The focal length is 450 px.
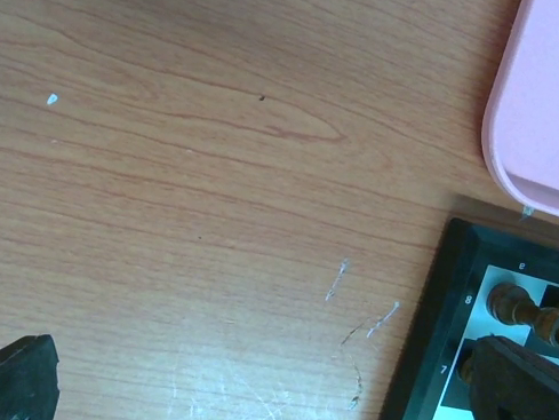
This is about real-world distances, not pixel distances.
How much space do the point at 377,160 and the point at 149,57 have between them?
97mm

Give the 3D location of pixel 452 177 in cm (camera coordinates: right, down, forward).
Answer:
(7.4, -1.4, 19.6)

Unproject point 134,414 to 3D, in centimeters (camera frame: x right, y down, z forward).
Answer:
(-5.8, 8.2, 17.6)

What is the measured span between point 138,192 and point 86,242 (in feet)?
0.086

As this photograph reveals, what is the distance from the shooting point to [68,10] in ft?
0.480

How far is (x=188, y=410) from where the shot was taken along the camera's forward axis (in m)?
0.182

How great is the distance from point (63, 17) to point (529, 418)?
16.7cm

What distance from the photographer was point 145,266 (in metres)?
0.168

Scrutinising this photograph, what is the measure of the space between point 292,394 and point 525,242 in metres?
0.118

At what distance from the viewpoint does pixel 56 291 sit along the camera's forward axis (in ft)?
0.527

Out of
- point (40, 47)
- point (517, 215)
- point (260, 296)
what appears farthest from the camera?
point (517, 215)

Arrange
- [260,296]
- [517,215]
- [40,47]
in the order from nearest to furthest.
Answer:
[40,47], [260,296], [517,215]

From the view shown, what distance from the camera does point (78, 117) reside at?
0.501 feet

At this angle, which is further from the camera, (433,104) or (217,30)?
(433,104)

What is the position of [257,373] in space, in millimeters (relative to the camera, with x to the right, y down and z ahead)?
(-9, 68, 187)

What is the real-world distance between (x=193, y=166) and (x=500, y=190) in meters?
0.136

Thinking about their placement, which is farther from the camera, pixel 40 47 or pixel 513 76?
pixel 513 76

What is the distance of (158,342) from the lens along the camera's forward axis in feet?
0.571

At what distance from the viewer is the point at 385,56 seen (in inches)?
7.03

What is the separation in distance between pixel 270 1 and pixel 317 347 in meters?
0.140

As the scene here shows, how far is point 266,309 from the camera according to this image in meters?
0.183

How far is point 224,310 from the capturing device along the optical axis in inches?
7.04
